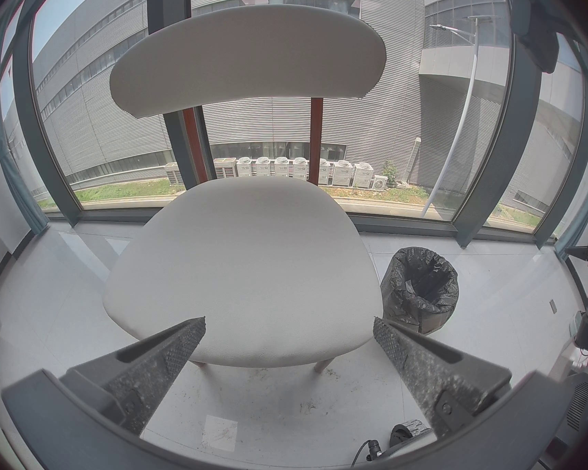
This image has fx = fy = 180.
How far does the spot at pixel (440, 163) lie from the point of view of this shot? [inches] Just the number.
27.5
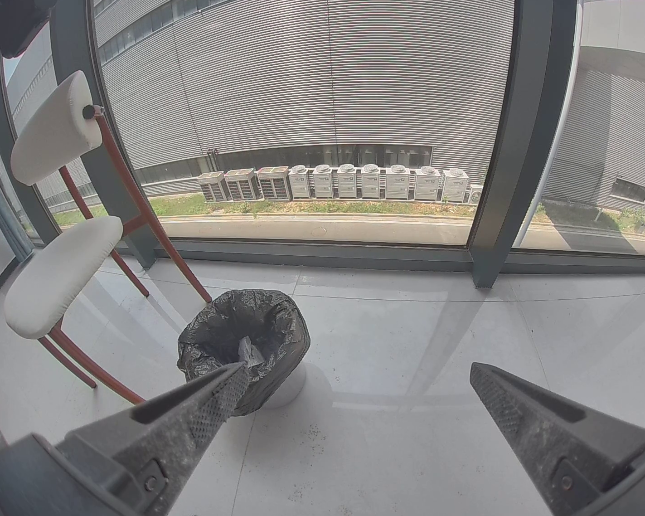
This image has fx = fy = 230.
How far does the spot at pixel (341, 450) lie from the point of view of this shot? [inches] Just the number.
17.5
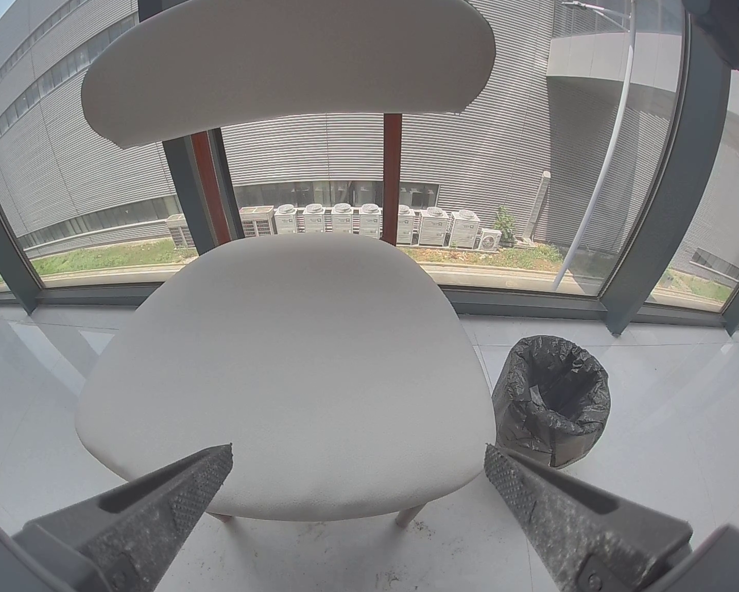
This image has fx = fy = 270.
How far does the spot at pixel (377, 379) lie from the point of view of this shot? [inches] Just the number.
8.6
